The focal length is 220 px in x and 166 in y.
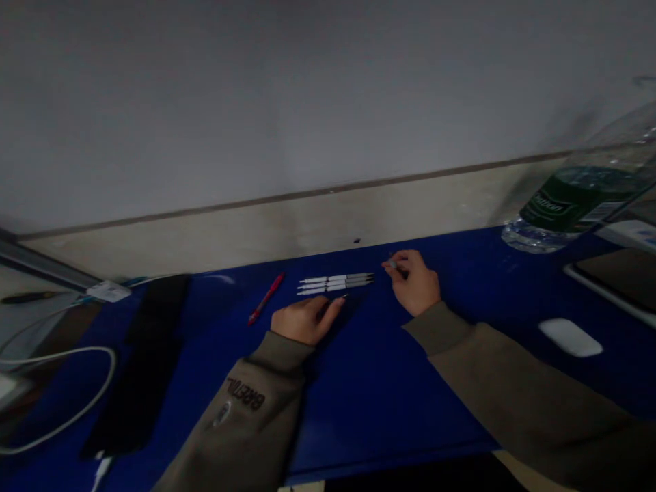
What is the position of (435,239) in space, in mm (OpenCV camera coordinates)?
(250, -20, 515)

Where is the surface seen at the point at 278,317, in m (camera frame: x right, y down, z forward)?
(-0.071, 0.138, 0.319)

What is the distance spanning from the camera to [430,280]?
0.325 metres

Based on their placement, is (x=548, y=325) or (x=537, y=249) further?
(x=537, y=249)

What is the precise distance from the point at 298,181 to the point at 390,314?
1.073ft

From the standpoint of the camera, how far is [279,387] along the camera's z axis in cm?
26.1

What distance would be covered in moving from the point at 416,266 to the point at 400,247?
0.602 feet

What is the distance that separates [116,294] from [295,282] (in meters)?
0.371

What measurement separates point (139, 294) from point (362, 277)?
46.6 cm

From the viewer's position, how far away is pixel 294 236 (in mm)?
459

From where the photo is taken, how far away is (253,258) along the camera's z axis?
50.2 cm

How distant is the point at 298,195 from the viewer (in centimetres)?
36.7

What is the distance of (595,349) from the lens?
0.278 metres

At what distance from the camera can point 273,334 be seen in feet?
1.030

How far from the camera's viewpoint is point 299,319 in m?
0.298

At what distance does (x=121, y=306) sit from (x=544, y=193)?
2.706ft

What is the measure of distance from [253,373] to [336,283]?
21.5 cm

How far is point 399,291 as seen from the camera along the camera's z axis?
0.337 m

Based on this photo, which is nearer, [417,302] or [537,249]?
[417,302]

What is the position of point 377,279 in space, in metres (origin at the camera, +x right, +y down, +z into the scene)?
(0.093, 0.084, 0.416)

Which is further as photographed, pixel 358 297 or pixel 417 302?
pixel 358 297
